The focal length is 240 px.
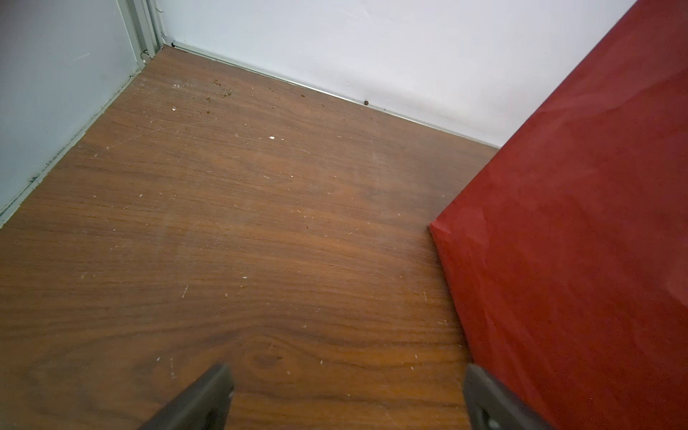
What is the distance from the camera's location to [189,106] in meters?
0.29

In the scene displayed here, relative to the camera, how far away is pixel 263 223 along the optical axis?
0.23 metres

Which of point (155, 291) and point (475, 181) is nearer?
point (155, 291)

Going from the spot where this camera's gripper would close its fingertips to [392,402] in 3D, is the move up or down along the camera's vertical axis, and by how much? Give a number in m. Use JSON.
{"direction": "down", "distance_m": 0.070}

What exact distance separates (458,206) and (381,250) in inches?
3.49

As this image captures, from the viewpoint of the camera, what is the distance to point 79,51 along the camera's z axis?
25.6 cm

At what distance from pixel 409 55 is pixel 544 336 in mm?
405

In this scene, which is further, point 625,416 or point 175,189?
point 175,189

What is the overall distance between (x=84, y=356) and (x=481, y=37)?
0.56m

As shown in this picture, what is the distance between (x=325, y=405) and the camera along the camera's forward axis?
6.36 inches

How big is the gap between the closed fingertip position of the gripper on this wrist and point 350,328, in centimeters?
10.4

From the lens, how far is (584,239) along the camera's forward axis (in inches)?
5.46

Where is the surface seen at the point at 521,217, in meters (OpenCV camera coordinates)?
(0.132, -0.005, 0.179)

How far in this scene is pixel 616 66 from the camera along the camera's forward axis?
137 mm

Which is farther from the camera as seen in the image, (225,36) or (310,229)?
(225,36)

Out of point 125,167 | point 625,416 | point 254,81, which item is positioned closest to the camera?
point 625,416

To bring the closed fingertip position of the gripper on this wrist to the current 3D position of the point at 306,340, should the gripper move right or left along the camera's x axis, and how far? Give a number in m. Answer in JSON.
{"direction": "left", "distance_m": 0.028}

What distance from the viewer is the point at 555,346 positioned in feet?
0.48

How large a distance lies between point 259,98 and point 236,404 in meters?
0.33

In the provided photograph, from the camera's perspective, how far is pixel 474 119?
19.01 inches

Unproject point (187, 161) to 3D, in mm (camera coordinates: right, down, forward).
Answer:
(-158, -60, 243)

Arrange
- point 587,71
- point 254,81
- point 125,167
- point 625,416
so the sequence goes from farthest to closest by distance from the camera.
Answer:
1. point 254,81
2. point 125,167
3. point 587,71
4. point 625,416

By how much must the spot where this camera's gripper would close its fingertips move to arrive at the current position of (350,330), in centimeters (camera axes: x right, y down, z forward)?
(0.6, 3.0, 9.9)

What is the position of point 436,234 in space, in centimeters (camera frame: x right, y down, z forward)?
(10.4, 1.1, 27.0)

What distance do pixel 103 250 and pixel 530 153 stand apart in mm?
322

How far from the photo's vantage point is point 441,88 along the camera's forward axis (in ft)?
1.43

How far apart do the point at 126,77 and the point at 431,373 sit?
18.85 inches
